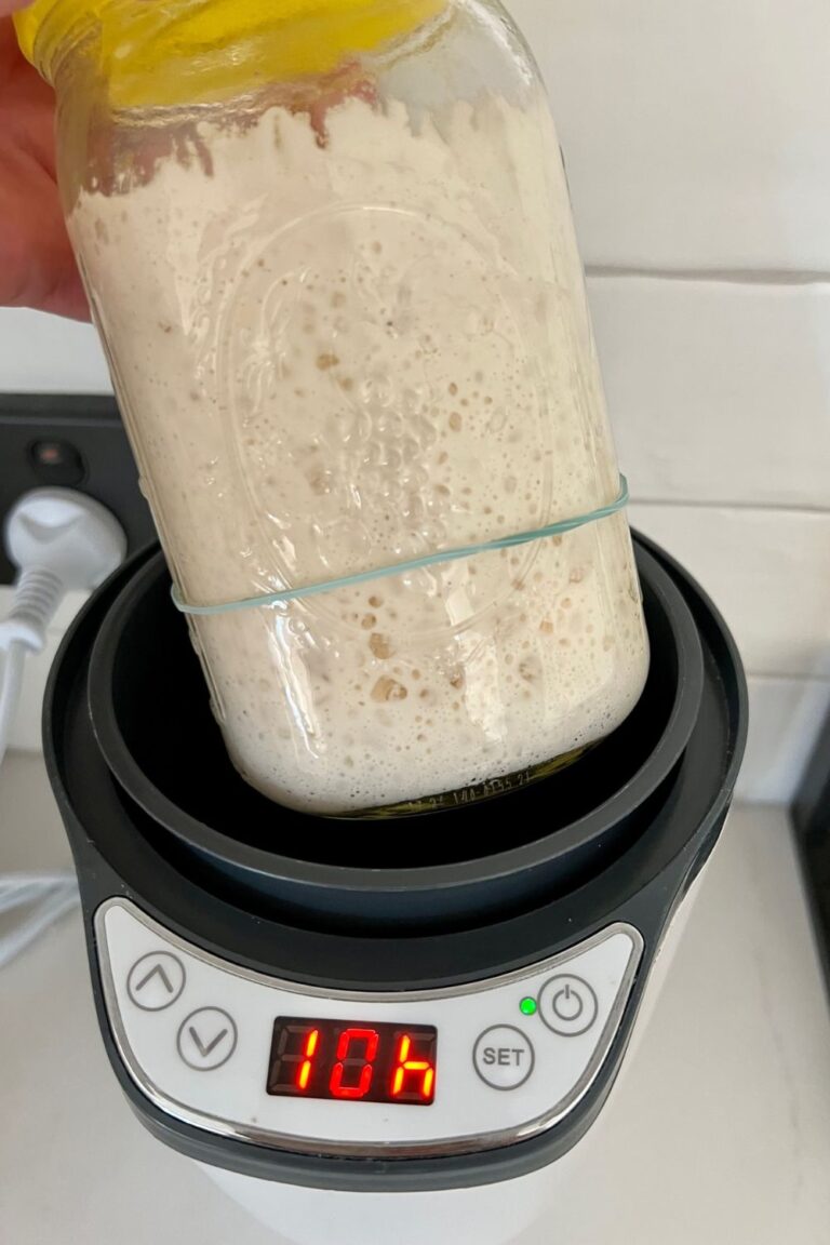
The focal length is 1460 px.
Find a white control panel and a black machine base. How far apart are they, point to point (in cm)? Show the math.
White control panel: at (353, 1056), depth ≈ 32.9 cm
Black machine base: at (383, 897), depth ≈ 33.2 cm
Offset in the image plane ≈ 3.6 cm
Depth offset = 33.2 - 32.9 = 0.3 cm
Straight-line distance = √(offset in the image plane² + depth offset²) = √(3.6² + 0.3²) = 3.6 cm
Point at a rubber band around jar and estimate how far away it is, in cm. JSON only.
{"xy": [413, 562], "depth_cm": 32.1}
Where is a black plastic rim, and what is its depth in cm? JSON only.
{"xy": [411, 875], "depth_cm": 32.9}
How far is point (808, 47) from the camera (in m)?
0.391
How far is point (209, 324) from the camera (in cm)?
30.9
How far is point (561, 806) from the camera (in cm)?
41.3
